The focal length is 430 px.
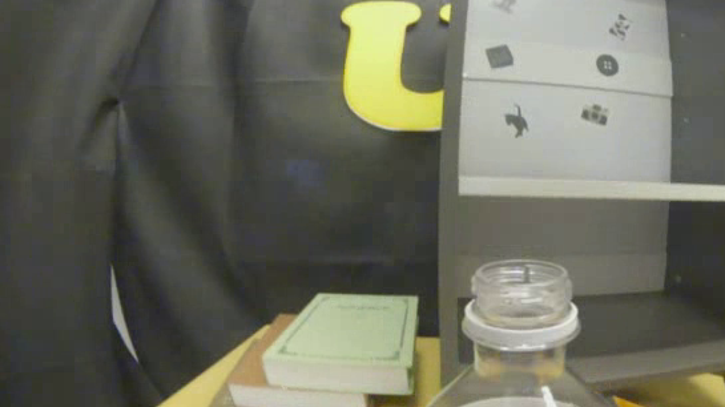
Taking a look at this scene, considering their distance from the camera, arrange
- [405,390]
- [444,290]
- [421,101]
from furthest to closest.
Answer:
[421,101], [405,390], [444,290]

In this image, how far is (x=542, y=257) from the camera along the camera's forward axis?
58.6cm

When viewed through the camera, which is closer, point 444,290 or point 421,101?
point 444,290

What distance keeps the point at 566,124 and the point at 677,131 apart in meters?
0.19

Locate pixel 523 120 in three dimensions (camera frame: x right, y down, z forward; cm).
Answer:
(23.7, -14.5, 59.5)

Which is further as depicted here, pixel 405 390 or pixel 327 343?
pixel 327 343

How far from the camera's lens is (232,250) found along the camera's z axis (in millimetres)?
854

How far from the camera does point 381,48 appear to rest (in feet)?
2.66

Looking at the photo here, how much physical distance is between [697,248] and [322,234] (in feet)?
2.15

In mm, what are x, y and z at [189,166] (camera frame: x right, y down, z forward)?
(-378, -82, 855)

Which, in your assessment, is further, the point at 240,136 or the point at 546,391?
the point at 240,136

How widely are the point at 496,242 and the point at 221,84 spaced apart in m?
0.67

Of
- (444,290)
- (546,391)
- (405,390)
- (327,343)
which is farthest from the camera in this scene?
(327,343)

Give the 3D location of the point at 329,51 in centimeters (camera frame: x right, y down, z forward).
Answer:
(-8.8, -34.8, 83.2)

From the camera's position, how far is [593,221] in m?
0.57

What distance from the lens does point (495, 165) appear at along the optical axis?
61.0 centimetres

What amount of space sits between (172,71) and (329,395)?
2.640 ft

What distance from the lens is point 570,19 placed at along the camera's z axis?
57.2 centimetres

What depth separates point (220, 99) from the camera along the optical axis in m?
0.85

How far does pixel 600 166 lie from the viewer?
1.874ft

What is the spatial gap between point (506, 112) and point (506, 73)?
71 mm

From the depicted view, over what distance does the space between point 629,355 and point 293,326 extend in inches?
16.62

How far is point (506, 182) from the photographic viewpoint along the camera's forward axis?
33.8cm
